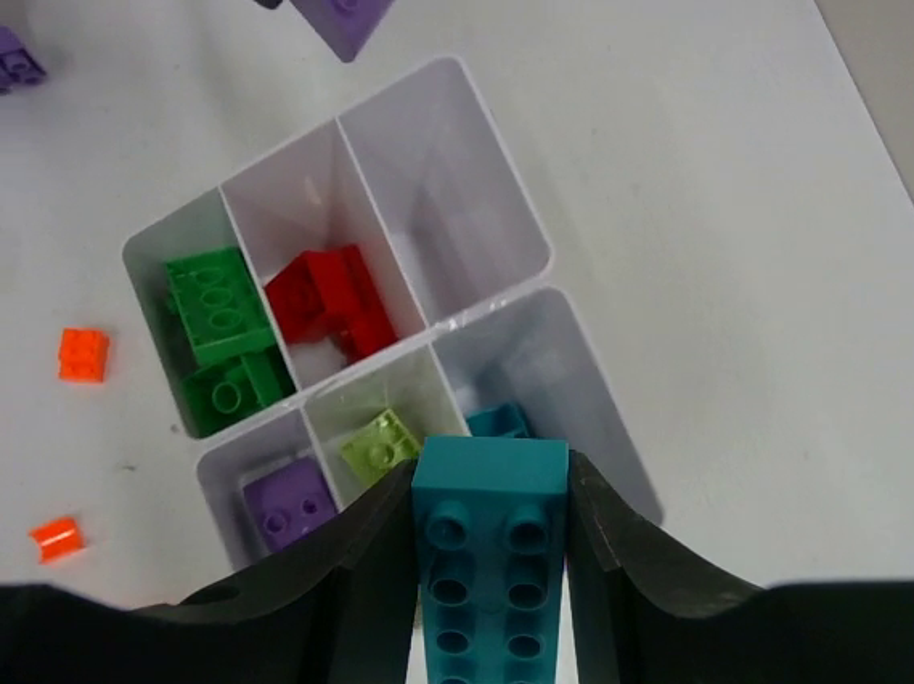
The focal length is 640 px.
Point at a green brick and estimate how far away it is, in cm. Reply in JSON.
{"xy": [216, 297], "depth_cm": 27.5}
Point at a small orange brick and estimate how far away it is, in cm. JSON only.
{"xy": [84, 346], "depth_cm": 30.1}
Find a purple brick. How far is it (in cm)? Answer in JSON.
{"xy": [291, 504], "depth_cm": 27.4}
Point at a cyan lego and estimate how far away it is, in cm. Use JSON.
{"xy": [490, 496], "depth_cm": 12.5}
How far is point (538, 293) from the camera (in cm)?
22.6
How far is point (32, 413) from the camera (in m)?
0.299
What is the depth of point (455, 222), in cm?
30.8
